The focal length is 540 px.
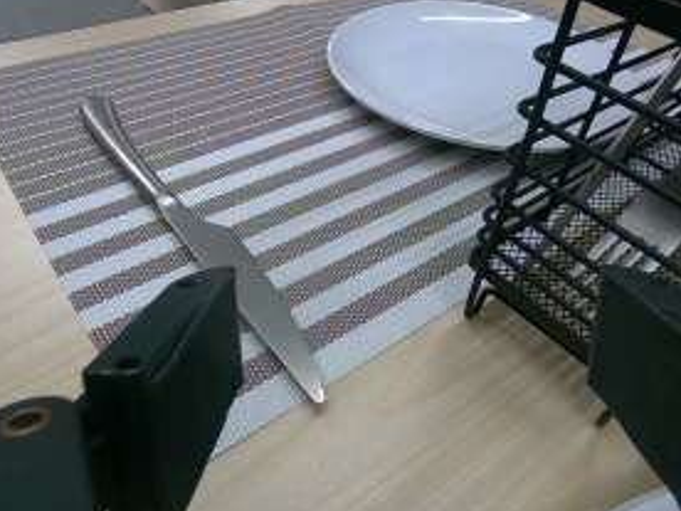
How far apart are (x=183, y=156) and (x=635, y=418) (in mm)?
255

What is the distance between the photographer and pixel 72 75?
1.130 ft

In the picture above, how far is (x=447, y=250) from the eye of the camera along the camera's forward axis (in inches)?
9.60

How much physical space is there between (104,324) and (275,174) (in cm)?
11.3

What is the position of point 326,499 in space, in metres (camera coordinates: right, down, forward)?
(-0.004, 0.076, 0.165)

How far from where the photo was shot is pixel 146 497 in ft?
0.227

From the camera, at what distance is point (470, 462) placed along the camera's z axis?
0.174 meters

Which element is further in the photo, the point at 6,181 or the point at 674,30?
the point at 6,181

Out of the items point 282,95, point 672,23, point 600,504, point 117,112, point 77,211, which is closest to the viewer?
point 672,23

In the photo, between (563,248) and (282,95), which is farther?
(282,95)

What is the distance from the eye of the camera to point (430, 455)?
176 millimetres

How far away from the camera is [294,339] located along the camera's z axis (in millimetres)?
203

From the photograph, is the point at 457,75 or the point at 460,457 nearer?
the point at 460,457

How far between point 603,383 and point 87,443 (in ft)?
0.263

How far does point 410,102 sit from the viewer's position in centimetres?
32.2

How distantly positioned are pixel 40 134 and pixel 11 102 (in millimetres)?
42

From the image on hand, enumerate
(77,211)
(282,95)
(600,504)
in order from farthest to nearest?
(282,95) > (77,211) > (600,504)

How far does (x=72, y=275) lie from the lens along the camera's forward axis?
0.743 feet

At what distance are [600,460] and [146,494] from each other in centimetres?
16.0

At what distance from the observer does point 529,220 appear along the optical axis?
0.571 ft

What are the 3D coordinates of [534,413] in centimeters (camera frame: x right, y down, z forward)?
(7.0, 5.7, 18.7)

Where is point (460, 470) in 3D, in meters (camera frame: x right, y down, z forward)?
(0.040, 0.071, 0.172)

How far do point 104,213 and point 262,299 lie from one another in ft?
0.305
